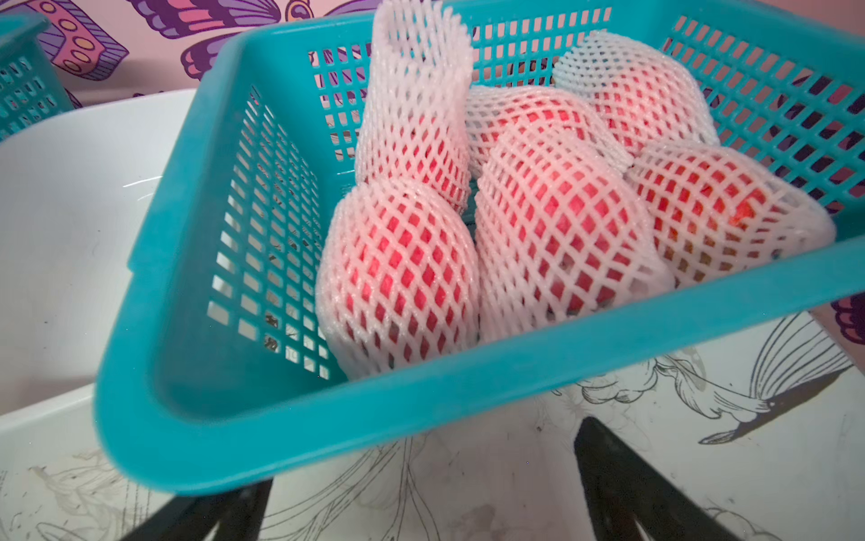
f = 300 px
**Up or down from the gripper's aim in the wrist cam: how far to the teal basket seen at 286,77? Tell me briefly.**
Just 0.103 m up.

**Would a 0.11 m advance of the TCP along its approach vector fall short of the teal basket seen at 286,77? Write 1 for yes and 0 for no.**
1

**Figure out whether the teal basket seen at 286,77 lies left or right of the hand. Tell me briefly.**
Looks like left.

